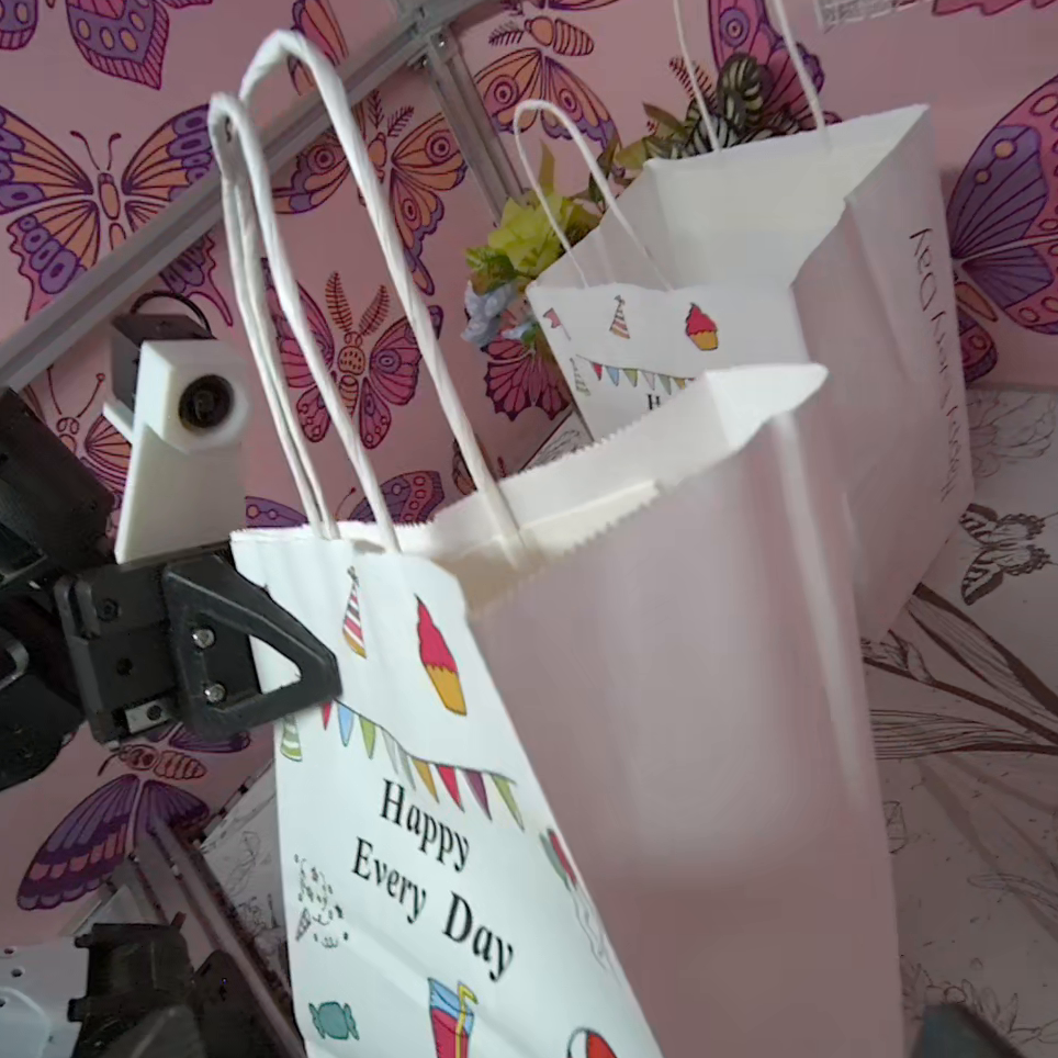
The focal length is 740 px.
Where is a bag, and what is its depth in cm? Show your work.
Pixel: (713, 235)
Endpoints: (637, 180), (966, 423)
Apparent size = √((966 − 637)² + (423 − 180)²) = 409 px
Real size ≈ 27.7 cm
Depth = focal length × real size ÷ apparent size = 740 × 27.7 ÷ 409 = 50.1 cm
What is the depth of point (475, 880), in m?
0.212
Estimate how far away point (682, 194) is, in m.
0.520
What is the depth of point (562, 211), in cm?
57.5
